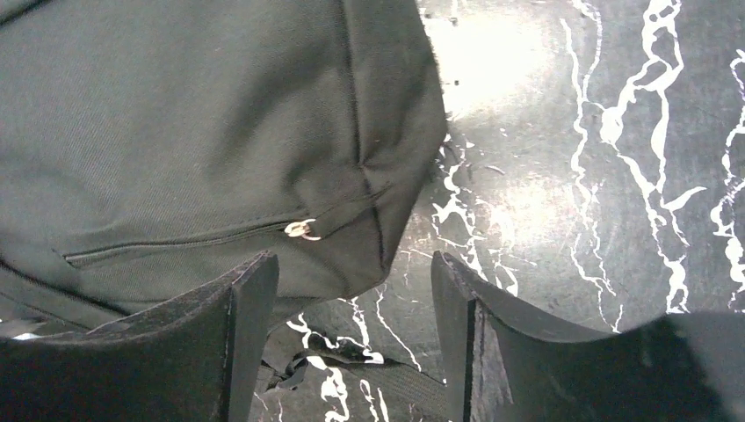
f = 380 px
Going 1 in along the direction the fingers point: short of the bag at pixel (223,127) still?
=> Yes.
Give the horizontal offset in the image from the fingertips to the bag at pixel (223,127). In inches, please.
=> Left by 2.5 in.
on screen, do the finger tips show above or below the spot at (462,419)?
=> Above.
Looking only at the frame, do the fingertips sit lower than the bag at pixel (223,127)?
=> Yes.
